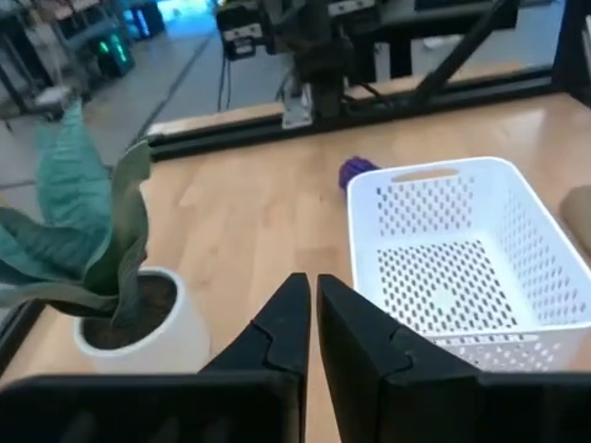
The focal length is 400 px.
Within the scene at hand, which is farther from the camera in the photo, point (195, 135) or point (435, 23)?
point (435, 23)

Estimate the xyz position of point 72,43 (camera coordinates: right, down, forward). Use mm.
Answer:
(-2032, -1616, 3525)

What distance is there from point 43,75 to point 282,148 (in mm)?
3882

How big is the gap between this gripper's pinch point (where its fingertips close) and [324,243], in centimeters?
34.6

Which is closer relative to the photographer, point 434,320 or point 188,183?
point 434,320

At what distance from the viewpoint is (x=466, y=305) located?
350mm

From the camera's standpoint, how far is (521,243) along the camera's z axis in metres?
0.348

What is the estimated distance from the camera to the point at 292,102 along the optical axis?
0.713 m

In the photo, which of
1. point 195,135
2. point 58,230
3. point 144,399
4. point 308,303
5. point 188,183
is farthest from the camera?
point 195,135

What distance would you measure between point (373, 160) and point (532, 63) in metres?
0.345

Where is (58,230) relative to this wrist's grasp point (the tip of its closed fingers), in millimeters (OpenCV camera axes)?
(-165, -14, 151)

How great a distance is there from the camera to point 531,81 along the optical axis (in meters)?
0.621

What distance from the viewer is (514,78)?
2.102 ft

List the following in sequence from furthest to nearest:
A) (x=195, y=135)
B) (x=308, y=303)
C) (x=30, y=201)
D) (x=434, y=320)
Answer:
(x=30, y=201)
(x=195, y=135)
(x=434, y=320)
(x=308, y=303)

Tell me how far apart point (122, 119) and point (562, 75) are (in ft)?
10.275

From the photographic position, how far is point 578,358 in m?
0.300

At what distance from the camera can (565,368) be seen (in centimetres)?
27.6

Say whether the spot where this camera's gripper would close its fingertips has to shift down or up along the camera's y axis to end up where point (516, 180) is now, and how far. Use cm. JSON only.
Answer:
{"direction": "up", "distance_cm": 5.6}

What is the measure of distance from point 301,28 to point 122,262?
0.307 meters

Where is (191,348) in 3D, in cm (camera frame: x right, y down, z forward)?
(-9.0, 11.0, 33.9)

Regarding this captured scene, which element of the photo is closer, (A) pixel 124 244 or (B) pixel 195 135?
(A) pixel 124 244

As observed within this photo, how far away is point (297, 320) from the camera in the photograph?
3.04 inches

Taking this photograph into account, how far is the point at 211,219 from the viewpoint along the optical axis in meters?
0.536

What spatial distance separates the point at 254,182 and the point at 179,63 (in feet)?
11.828

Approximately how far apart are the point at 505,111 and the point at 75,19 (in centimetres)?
405.5

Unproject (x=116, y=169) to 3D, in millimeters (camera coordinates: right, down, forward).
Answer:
(-99, -29, 216)

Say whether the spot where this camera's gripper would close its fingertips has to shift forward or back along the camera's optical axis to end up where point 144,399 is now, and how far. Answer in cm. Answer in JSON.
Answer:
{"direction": "back", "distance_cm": 7.4}
